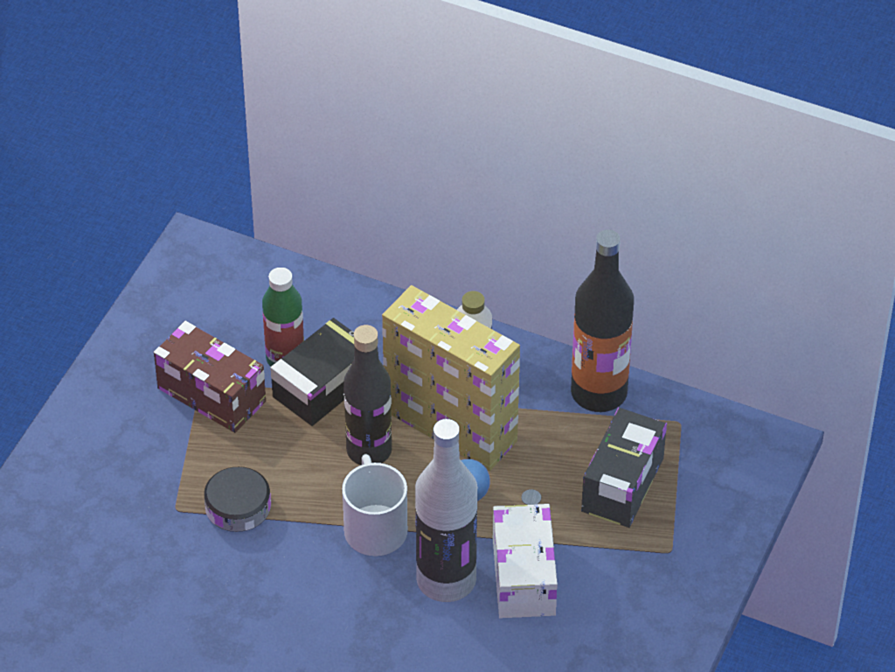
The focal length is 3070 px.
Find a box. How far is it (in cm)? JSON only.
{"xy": [623, 467], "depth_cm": 391.7}
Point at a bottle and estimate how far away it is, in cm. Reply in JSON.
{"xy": [602, 332], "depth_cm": 395.0}
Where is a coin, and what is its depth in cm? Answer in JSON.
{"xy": [530, 497], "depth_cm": 397.8}
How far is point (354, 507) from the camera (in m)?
3.860
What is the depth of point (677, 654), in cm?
382.4
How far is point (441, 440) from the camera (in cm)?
366.5
